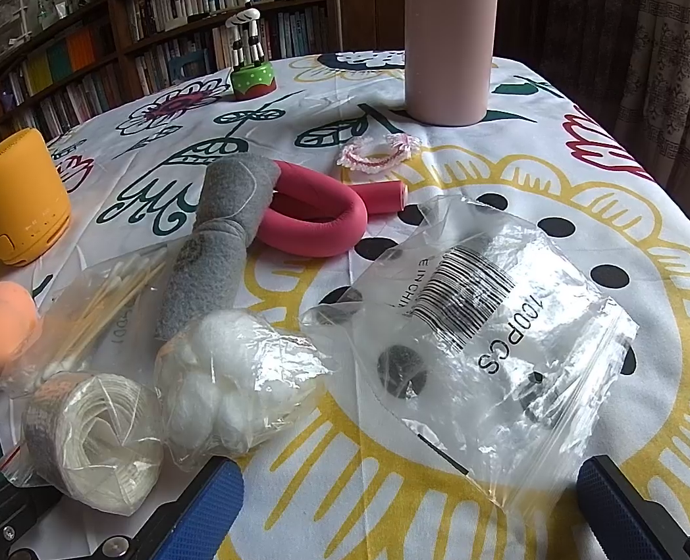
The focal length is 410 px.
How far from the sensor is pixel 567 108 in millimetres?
308

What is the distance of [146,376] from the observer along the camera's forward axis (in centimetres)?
14.1

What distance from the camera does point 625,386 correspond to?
0.359ft

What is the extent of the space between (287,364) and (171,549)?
0.057 metres

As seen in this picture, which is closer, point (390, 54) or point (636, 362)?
point (636, 362)

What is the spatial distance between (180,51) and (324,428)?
1.628 meters

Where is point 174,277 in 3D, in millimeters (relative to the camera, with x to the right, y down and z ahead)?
(-66, -3, 146)

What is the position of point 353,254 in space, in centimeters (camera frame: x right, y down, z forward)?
(0.3, -1.1, 17.5)

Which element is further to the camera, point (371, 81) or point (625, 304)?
point (371, 81)

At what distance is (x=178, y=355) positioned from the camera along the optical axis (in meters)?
0.104

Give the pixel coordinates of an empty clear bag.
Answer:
(496, 327)

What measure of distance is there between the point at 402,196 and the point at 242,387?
0.395 feet

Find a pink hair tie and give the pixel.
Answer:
[376, 152]

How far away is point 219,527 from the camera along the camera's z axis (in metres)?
0.089

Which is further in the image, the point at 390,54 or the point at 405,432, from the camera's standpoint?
the point at 390,54

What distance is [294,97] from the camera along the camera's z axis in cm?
36.0

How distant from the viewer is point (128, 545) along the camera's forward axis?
0.065 meters

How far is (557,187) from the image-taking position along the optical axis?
0.666ft

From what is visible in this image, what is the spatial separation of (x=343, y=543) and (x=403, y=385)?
0.051 m
